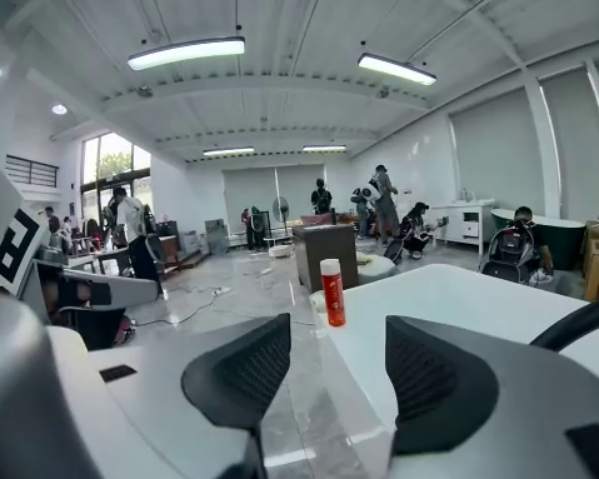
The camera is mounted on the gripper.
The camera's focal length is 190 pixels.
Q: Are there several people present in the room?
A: Yes, there are several.
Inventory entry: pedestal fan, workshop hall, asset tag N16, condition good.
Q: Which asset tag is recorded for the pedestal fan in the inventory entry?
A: The recorded asset tag is N16.
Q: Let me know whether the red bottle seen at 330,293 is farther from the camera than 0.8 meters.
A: No.
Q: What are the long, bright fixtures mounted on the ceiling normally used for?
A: They are normally used for illuminating the room.
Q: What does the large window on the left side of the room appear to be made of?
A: It appears to be made of glass panes set in a dark frame.
